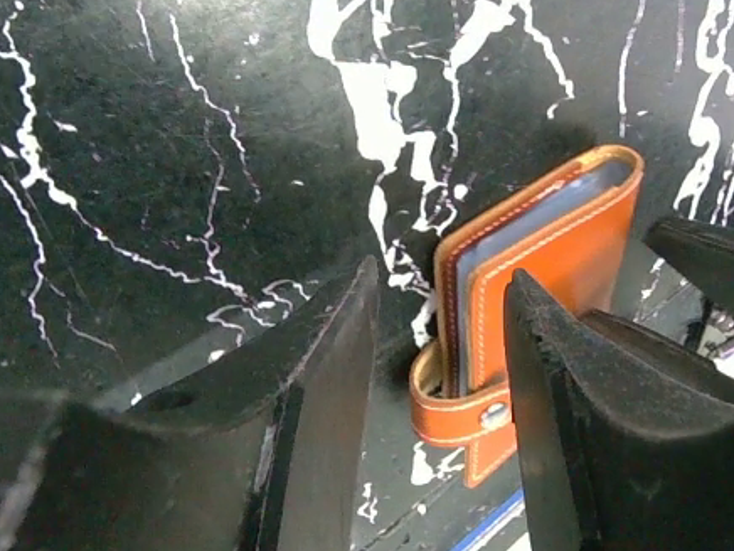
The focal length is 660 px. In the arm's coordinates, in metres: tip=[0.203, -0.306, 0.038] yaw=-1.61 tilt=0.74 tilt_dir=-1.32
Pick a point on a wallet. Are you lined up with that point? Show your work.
Wallet: pixel (561, 230)
Where the gripper would land if it went straight down: (381, 228)
Offset right in the image ≈ 0.047 m
Offset up in the image ≈ -0.015 m
Image right, in the arm's axes = (cos(yaw), sin(yaw)) = (cos(-1.61), sin(-1.61)) = (-0.039, -0.999)
Image up, in the arm's axes = (-sin(yaw), cos(yaw)) = (0.999, -0.039)
Move = offset right × image right + offset up × image up = 0.047 × (-0.039, -0.999) + (-0.015) × (0.999, -0.039) = (-0.017, -0.046) m
Goal = tip + move = (0.203, -0.306) + (-0.017, -0.046) = (0.186, -0.352) m
Length of the move = √((-0.017)² + (-0.046)²) = 0.049 m
Lined up (within 0.02 m)? 0.049 ≥ 0.02, so no
